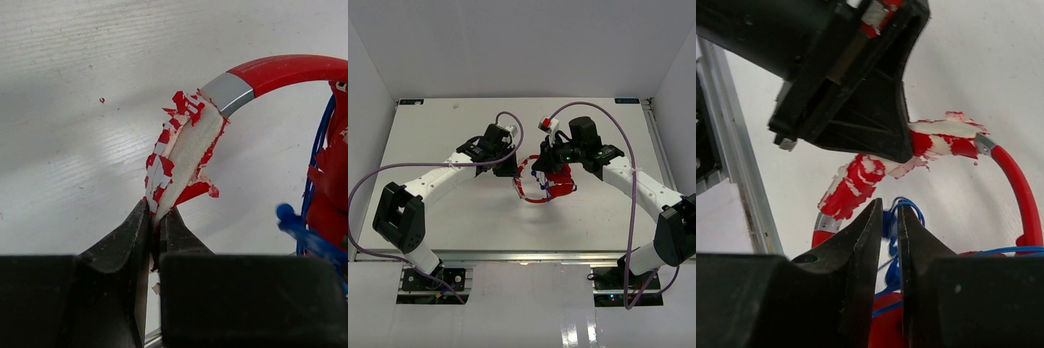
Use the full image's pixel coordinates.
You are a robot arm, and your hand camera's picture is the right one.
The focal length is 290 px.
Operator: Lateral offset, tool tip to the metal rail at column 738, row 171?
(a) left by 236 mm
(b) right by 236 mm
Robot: a
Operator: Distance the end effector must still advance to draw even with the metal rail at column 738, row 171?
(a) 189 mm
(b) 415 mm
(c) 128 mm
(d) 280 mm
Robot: a
